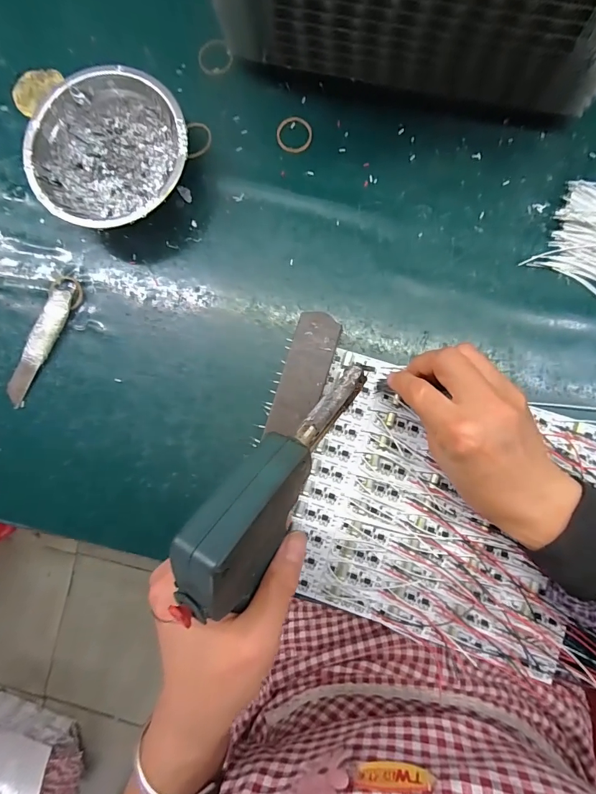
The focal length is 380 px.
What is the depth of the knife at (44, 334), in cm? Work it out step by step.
Opposite edges: (74, 279), (13, 407)
Actual size across the line of sight ≈ 12.1 cm
Size in pixels = √((74 − 13)² + (407 − 279)²) = 142 px
Distance = focal length × actual size ÷ size in pixels = 380 × 12.1 ÷ 142 = 32.4 cm
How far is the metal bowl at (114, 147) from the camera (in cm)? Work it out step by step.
Opposite edges: (21, 149), (187, 149)
Actual size across the line of sight ≈ 13.5 cm
Size in pixels = 187 − 21 = 166 px
Distance = focal length × actual size ÷ size in pixels = 380 × 13.5 ÷ 166 = 30.9 cm
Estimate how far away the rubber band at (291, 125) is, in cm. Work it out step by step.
Opposite edges: (294, 116), (294, 154)
Actual size across the line of sight ≈ 3.2 cm
Size in pixels = 154 − 116 = 38 px
Distance = focal length × actual size ÷ size in pixels = 380 × 3.2 ÷ 38 = 32.0 cm
